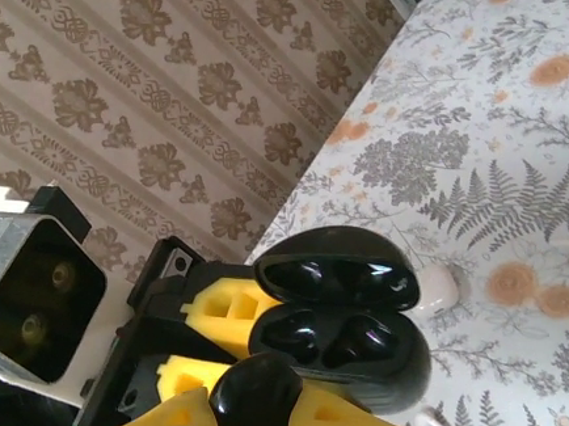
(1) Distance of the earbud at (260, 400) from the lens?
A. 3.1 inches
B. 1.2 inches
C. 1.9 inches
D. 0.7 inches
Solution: A. 3.1 inches
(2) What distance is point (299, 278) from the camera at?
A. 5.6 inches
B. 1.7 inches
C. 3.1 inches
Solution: A. 5.6 inches
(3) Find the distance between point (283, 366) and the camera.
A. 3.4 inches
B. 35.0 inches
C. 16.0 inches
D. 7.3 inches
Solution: A. 3.4 inches
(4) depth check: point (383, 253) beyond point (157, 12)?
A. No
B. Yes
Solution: A. No
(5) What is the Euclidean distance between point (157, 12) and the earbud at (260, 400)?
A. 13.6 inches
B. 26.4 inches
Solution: B. 26.4 inches
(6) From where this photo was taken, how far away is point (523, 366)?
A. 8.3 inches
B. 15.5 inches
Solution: B. 15.5 inches
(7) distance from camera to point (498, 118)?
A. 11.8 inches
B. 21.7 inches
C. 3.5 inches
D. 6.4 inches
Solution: B. 21.7 inches
